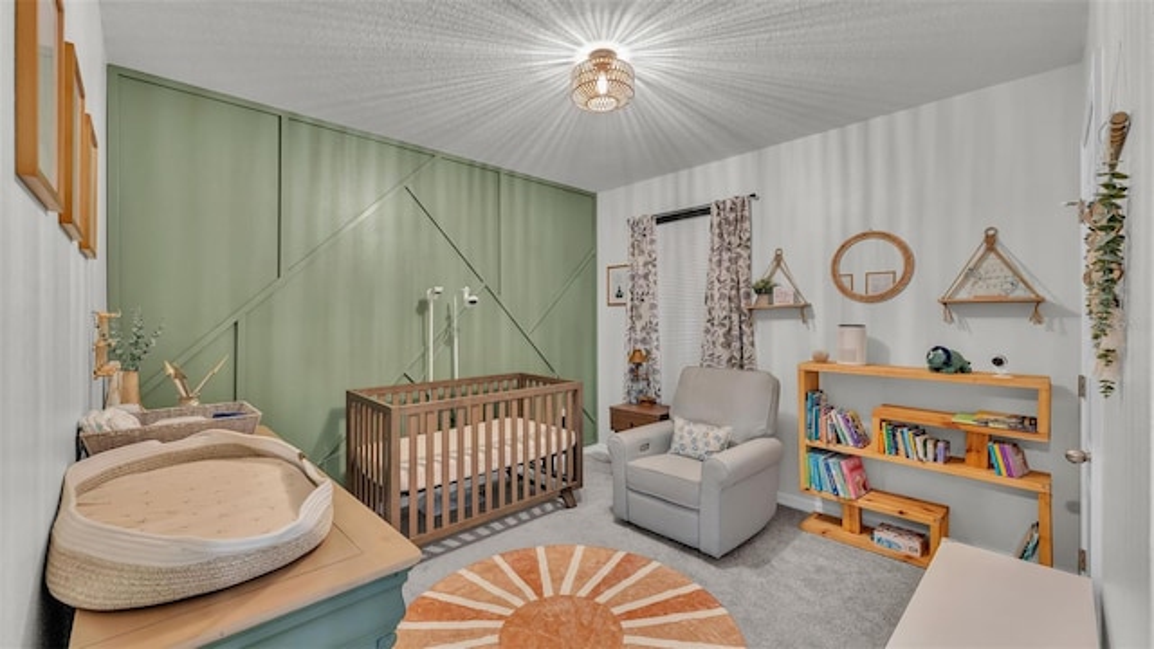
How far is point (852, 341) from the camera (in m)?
3.010
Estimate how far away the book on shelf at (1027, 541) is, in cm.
243.2
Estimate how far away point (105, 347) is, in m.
1.762
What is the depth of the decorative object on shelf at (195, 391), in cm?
235.1
